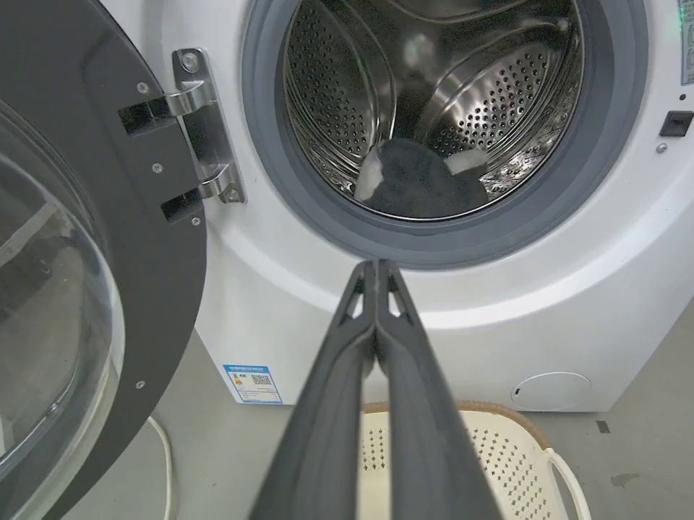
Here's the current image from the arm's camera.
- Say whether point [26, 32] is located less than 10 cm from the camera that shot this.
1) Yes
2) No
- 2)
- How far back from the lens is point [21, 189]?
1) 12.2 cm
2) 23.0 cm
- 2)
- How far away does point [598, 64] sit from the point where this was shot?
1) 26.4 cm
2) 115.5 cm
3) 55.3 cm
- 1)
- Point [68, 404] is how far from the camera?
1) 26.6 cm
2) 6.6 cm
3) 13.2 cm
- 1)
